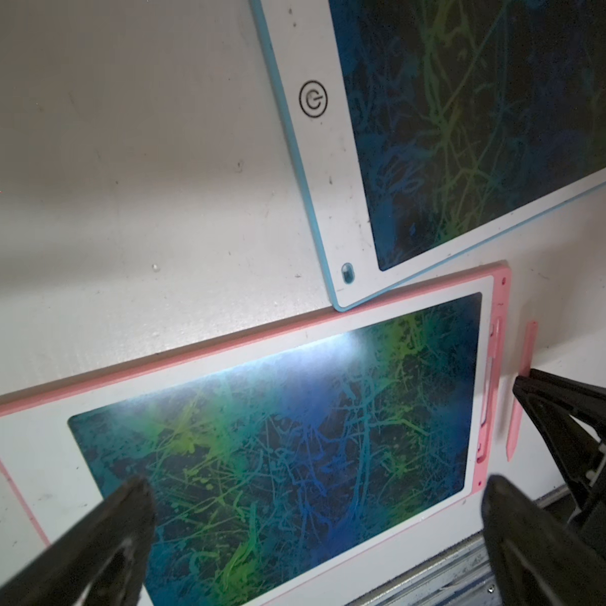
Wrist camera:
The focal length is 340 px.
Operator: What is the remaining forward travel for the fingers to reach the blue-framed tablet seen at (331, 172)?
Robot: roughly 10.7 cm
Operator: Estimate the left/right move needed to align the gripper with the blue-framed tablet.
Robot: right 0.6 cm
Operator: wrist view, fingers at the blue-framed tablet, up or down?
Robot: up
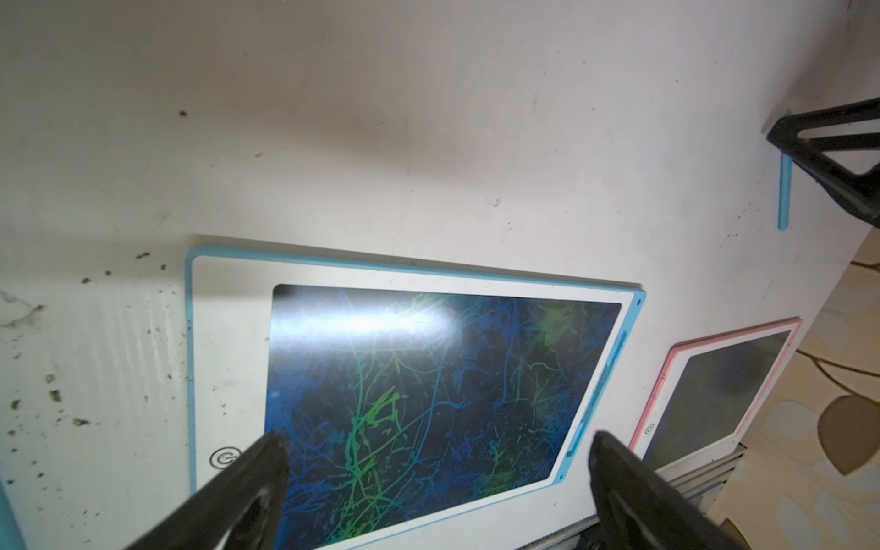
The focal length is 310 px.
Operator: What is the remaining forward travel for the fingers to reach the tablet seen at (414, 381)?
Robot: roughly 7.2 cm
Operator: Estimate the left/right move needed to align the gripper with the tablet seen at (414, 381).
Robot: left 1.4 cm
